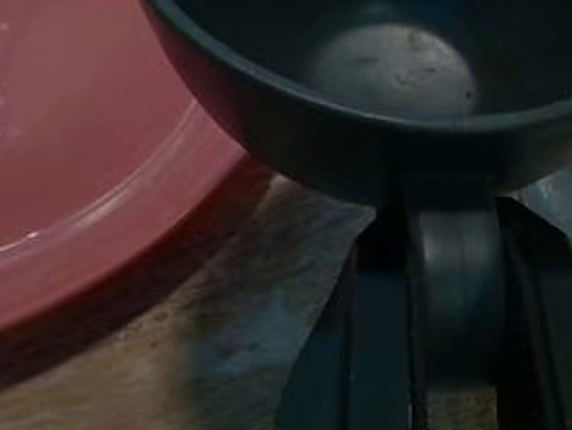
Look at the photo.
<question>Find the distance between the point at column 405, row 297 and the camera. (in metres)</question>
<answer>About 0.080 metres.</answer>
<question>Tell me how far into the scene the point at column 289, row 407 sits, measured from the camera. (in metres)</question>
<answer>The camera is 0.079 metres from the point at column 289, row 407.</answer>
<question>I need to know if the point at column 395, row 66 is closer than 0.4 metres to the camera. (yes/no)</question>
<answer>yes</answer>
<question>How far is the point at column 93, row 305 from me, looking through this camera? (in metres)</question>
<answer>Looks like 0.201 metres.</answer>
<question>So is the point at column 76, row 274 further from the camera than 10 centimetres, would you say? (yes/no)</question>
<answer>yes</answer>
